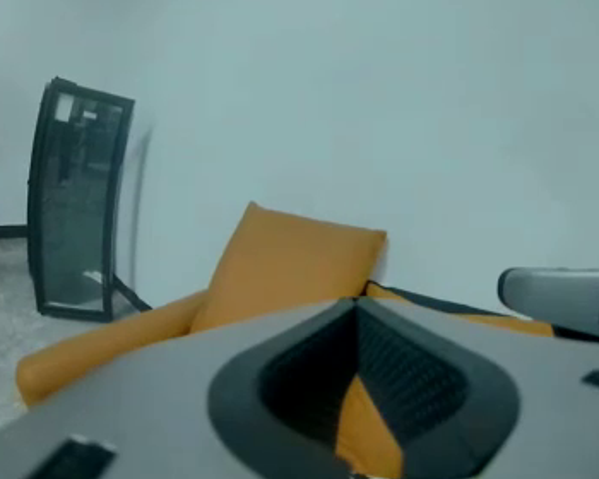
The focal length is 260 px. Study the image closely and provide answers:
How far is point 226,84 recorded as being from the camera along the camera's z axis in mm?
841

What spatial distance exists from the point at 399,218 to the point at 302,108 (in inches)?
17.34

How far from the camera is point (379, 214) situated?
0.664m

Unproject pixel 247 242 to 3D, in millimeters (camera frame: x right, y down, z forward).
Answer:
(-125, 8, 641)

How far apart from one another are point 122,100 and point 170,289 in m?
0.806

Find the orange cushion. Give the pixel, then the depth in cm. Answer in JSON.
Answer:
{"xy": [291, 259], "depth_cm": 59.8}

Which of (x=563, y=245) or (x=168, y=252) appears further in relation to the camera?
(x=168, y=252)

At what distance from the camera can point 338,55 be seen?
639 millimetres

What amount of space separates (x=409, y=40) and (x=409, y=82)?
0.140 meters

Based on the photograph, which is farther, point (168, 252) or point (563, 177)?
point (168, 252)

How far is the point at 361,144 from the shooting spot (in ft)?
2.146

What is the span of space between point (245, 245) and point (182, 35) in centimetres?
104.3

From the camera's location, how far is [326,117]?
0.690 meters

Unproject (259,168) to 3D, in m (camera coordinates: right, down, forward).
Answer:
(-0.134, -0.223, 0.819)

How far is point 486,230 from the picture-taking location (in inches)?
21.26

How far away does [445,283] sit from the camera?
61.1 centimetres

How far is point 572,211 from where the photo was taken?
0.422 meters
